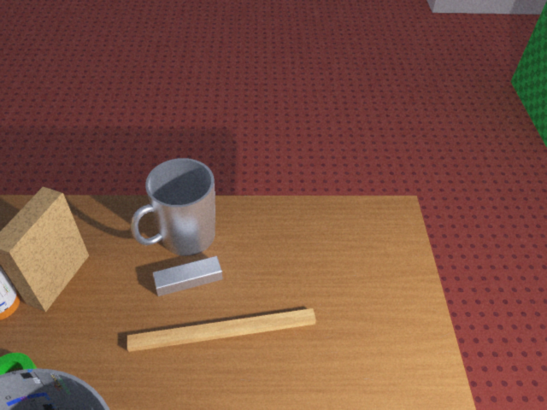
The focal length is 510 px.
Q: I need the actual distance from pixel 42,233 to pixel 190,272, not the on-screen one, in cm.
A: 19.7cm
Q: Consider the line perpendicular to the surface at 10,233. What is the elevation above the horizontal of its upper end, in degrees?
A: 90 deg
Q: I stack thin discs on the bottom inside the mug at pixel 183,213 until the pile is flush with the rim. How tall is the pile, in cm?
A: 10.9cm
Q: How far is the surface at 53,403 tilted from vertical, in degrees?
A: 7 deg
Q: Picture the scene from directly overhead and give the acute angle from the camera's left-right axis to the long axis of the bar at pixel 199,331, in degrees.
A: 10 deg
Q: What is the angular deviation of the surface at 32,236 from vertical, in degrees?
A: 1 deg
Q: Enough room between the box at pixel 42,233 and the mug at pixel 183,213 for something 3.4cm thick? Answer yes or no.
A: yes
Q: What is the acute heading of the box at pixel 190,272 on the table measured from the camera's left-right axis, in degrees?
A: 19 deg
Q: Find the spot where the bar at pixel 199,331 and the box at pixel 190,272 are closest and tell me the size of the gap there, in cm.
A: 5.8cm
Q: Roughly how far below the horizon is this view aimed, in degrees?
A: 49 deg
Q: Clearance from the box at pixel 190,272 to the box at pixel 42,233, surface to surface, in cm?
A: 11.1cm
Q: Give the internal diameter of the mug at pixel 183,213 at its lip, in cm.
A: 8.5cm
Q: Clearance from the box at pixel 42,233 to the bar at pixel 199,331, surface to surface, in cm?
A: 12.4cm
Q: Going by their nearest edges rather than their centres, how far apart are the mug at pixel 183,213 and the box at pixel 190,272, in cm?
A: 2.5cm
